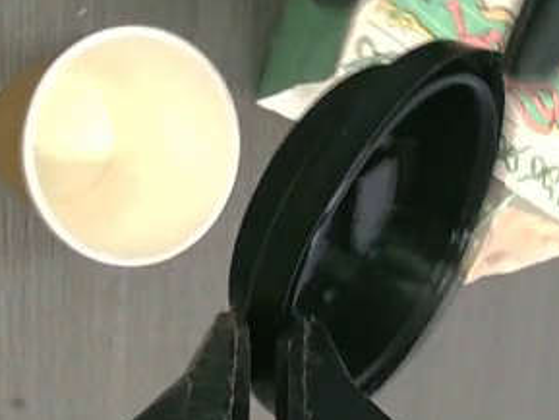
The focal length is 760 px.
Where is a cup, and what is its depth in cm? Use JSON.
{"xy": [118, 136], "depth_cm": 33.6}
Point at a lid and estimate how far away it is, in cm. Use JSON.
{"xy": [362, 210], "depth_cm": 18.3}
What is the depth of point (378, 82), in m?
0.140
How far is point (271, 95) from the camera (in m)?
0.402
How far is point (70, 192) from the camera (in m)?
0.328
